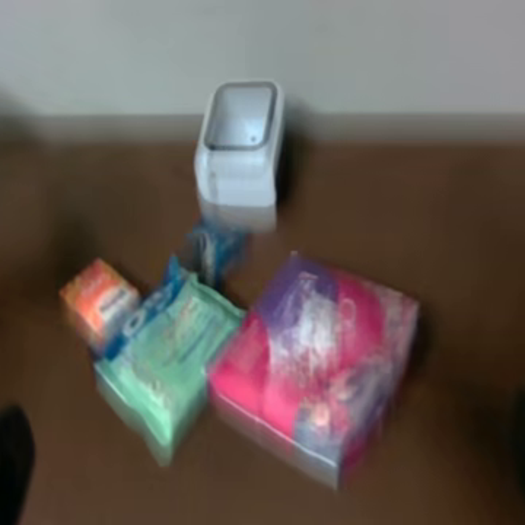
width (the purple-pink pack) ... 12.0 centimeters
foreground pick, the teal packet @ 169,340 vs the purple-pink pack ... the purple-pink pack
